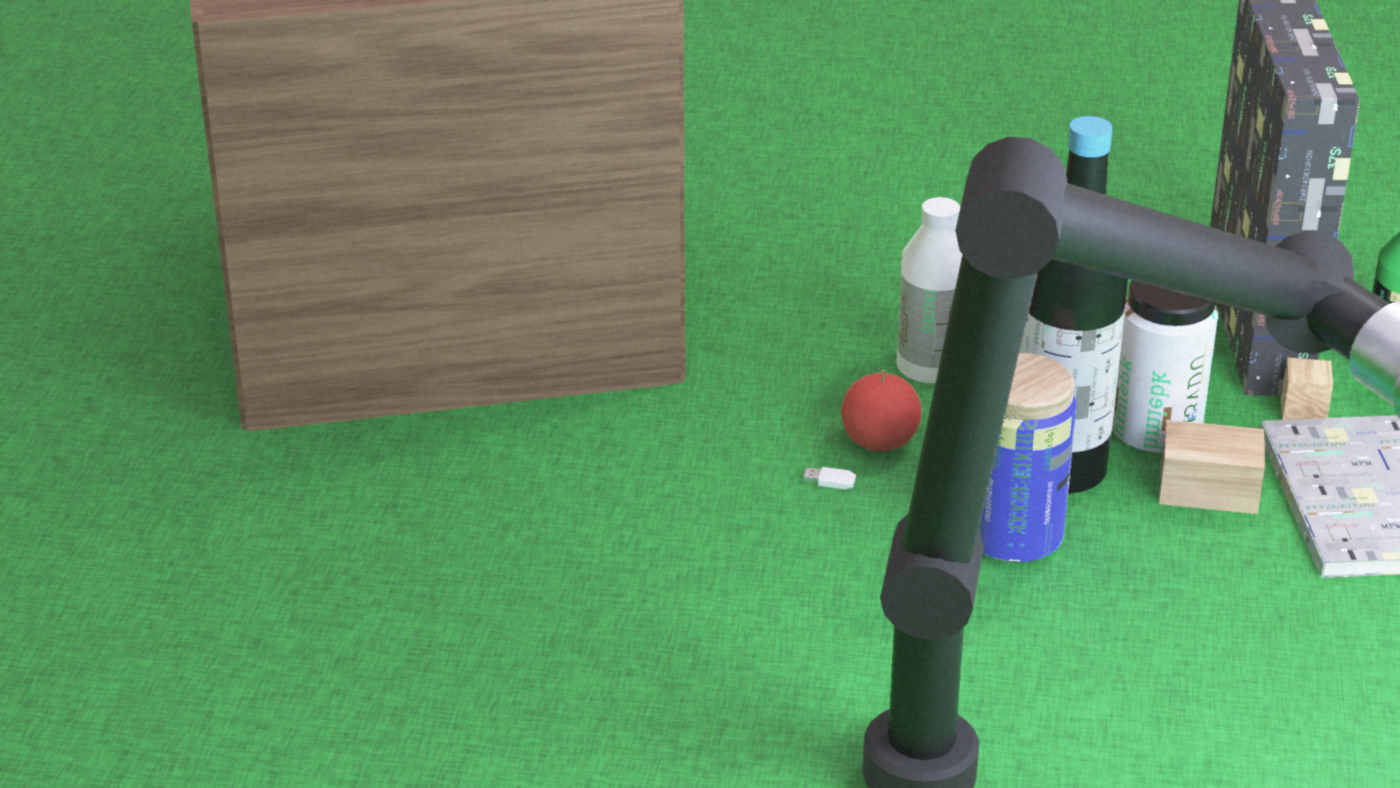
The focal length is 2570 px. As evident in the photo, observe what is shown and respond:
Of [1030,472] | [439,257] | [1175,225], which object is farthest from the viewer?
[439,257]

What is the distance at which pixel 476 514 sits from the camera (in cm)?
196.8

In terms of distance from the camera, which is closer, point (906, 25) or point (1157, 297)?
point (1157, 297)

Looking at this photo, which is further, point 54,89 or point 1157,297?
point 54,89

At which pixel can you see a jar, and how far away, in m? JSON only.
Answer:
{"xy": [1031, 464], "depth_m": 1.860}

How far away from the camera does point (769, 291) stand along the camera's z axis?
223.5 centimetres

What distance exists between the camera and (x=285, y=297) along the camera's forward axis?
78.66 inches

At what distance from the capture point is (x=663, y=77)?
195.6 centimetres

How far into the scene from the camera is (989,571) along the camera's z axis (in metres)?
1.91

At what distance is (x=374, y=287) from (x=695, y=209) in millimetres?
433

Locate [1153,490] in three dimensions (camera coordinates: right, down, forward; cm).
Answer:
(35.2, 7.5, 199.3)

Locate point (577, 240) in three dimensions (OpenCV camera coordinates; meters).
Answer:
(-0.096, -0.121, 2.021)

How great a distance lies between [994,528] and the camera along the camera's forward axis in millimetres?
1899

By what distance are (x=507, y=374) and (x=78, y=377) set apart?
0.36 meters

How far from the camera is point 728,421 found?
2.07 meters

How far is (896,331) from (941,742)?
57.3 centimetres

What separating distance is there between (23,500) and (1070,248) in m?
0.90

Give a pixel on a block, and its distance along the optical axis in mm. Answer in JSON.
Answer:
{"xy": [1212, 466], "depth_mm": 1951}

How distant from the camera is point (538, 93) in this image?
1.94 meters
